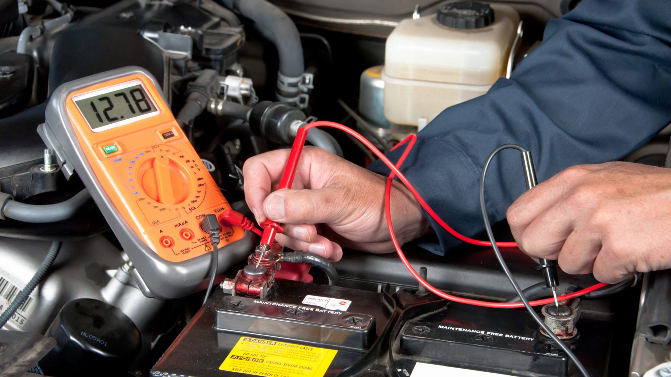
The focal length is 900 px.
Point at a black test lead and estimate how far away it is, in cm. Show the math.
Position in the image: (543, 262)
Endpoints: (526, 151), (557, 306)
Size in the image = sqrt((557 - 526)^2 + (306 - 151)^2) = 158 px
Actual size ≈ 10.8 cm
Depth = focal length * actual size / size in the image = 900 * 10.8 / 158 = 61.5 cm
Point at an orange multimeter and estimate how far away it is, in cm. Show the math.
Position in the image: (141, 178)
Endpoints: (78, 79), (205, 278)
Size in the image = sqrt((205 - 78)^2 + (278 - 79)^2) = 236 px
Actual size ≈ 18.0 cm
Depth = focal length * actual size / size in the image = 900 * 18.0 / 236 = 68.6 cm
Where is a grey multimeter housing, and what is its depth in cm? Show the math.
Position in the image: (130, 241)
Endpoints: (51, 95), (194, 292)
Size in the image = sqrt((194 - 51)^2 + (292 - 95)^2) = 243 px
Actual size ≈ 18.1 cm
Depth = focal length * actual size / size in the image = 900 * 18.1 / 243 = 67.0 cm
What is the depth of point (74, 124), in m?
0.68
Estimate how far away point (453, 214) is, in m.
0.77
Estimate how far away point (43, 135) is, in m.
0.69
